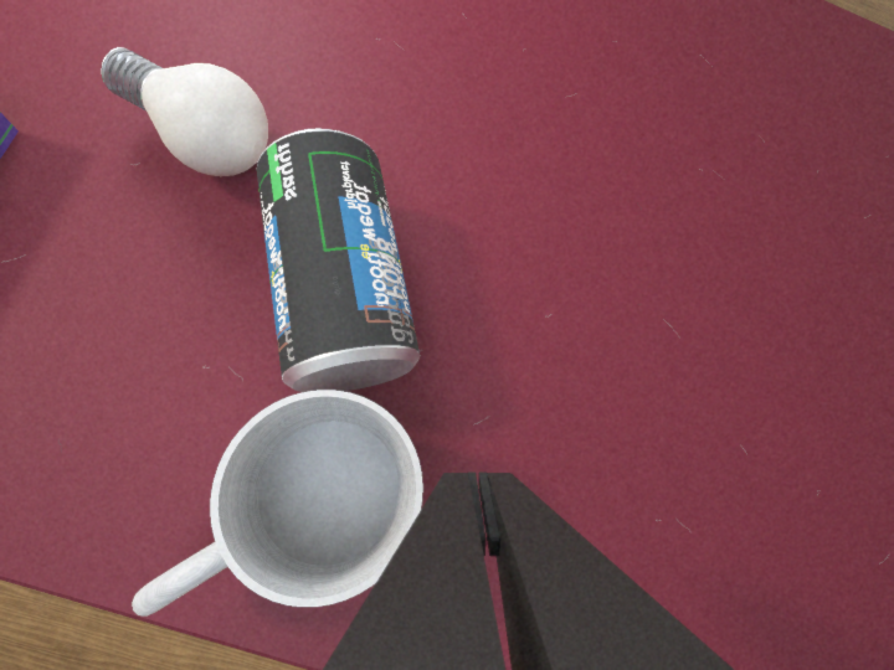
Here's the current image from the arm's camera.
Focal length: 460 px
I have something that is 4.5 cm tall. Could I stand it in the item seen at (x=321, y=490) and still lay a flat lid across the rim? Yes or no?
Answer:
Yes.
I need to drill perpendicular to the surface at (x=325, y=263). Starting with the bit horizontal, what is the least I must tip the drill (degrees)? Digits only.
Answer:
80
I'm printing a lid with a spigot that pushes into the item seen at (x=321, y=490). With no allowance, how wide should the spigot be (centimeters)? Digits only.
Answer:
7.1
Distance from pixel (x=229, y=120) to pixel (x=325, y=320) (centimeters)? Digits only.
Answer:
12.8
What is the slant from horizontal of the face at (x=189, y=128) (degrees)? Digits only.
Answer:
50
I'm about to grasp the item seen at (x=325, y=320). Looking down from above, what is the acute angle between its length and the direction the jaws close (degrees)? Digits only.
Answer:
77
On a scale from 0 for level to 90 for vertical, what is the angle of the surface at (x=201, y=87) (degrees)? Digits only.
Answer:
9
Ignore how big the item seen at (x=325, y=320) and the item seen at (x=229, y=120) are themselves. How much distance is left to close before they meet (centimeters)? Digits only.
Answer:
1.6
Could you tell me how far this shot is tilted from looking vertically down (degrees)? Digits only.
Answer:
21
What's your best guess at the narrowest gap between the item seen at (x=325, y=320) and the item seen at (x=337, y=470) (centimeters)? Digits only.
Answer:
1.1
